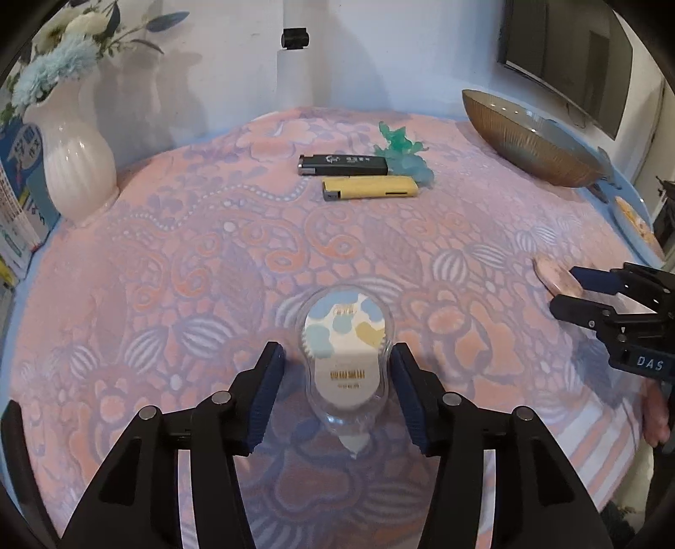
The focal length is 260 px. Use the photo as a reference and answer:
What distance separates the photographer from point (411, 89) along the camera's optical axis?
14.56 inches

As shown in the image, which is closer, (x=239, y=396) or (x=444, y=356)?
(x=239, y=396)

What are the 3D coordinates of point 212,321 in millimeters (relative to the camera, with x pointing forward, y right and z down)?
(131, -67, 21)

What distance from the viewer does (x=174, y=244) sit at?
16.4 centimetres

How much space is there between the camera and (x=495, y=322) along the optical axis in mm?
133

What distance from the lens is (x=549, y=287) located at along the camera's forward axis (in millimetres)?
149

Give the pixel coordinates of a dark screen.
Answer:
(564, 58)

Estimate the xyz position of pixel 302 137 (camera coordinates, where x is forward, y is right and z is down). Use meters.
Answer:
(0.240, -0.033, -0.150)

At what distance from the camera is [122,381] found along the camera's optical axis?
0.334 ft

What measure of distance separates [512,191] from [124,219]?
403 mm

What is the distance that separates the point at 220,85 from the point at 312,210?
0.973 ft

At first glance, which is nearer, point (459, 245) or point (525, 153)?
point (459, 245)

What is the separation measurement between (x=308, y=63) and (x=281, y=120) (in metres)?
0.087

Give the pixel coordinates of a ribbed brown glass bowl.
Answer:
(527,147)

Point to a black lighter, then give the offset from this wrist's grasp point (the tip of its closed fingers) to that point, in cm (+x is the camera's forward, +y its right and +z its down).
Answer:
[342, 164], offset (8.3, 0.7, -13.9)

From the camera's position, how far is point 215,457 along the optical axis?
0.050 meters

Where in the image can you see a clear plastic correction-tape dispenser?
(346, 363)

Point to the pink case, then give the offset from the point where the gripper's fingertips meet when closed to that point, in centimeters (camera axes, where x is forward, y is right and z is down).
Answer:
(556, 279), offset (1.7, 17.3, -3.7)

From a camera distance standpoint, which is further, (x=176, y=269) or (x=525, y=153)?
(x=525, y=153)

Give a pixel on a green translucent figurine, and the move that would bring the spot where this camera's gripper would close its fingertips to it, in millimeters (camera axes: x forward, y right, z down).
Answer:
[402,152], offset (81, 62, -153)

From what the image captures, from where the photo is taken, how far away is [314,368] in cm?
10.5

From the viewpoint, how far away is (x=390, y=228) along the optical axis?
0.584ft

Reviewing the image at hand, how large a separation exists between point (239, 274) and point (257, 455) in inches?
4.02
